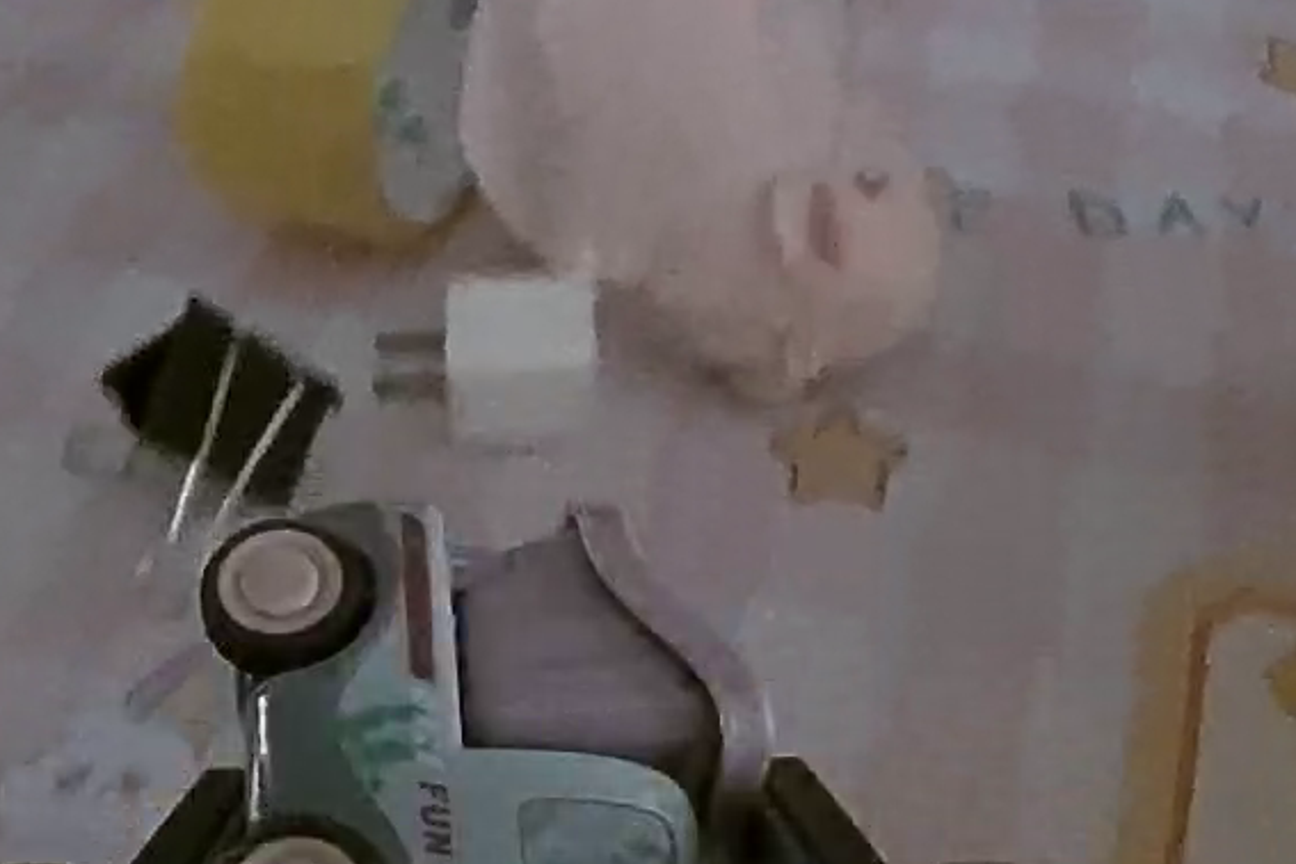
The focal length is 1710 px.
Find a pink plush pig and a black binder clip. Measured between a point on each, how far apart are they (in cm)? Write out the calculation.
Pink plush pig: pixel (691, 154), depth: about 31.7 cm
Black binder clip: pixel (216, 394), depth: about 30.7 cm
Difference in the image plane: about 9.8 cm
Depth difference = 31.7 - 30.7 = 1.0 cm
Total distance = sqrt(difference in the image plane^2 + depth difference^2) = sqrt(9.8^2 + 1.0^2) = 9.9 cm
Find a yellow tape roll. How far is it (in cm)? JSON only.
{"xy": [314, 62], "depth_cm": 33.3}
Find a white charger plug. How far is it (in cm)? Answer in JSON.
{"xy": [520, 360], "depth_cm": 32.1}
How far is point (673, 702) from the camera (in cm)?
12.8
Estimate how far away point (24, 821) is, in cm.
27.7
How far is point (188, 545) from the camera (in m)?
0.322
